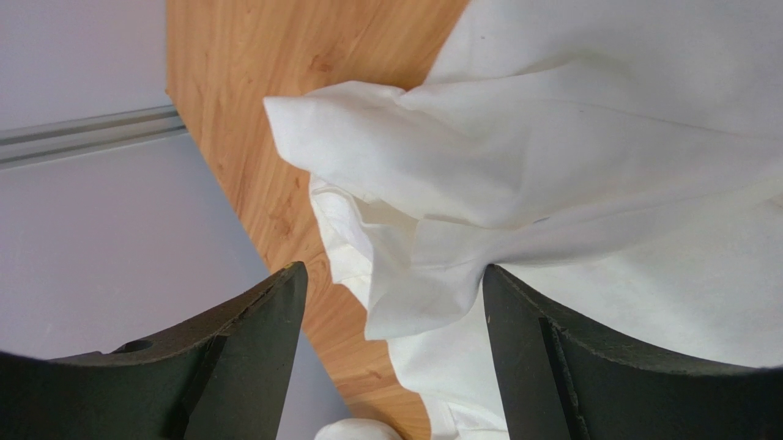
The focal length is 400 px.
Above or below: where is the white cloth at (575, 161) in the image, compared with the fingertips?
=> In the image, the white cloth at (575, 161) is above the fingertips.
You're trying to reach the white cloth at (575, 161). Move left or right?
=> In the photo, the white cloth at (575, 161) is found to the right of the gripper.
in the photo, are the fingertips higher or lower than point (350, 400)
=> In the photo, the fingertips appear higher than point (350, 400).
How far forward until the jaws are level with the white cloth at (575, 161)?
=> Along where the gripper points, the separation between its tips and the white cloth at (575, 161) is 1.2 in.
